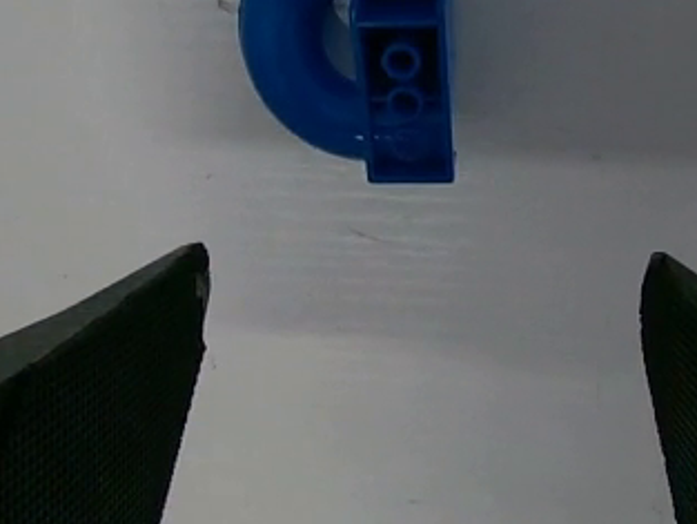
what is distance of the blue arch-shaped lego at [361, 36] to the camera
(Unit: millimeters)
141 mm
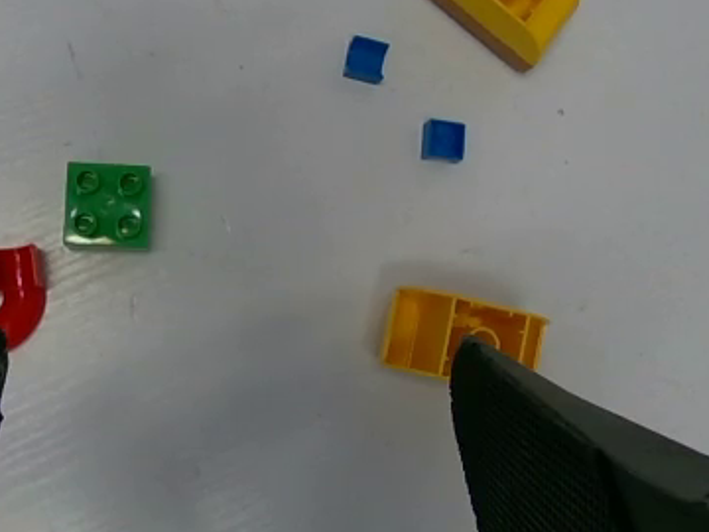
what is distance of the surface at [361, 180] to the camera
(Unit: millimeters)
329 mm
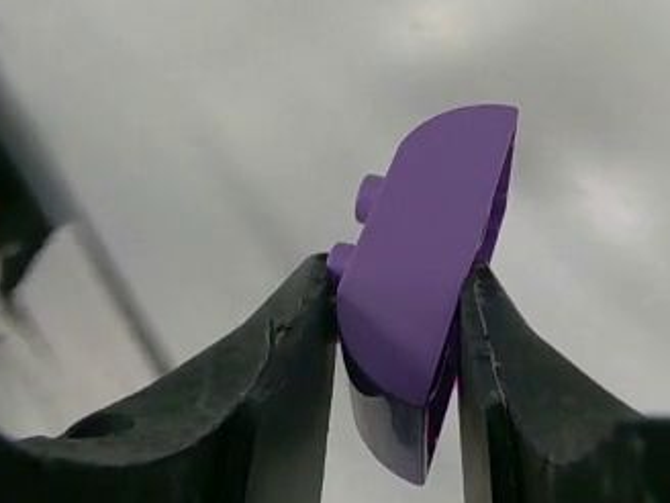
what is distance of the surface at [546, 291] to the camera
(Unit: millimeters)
357 mm
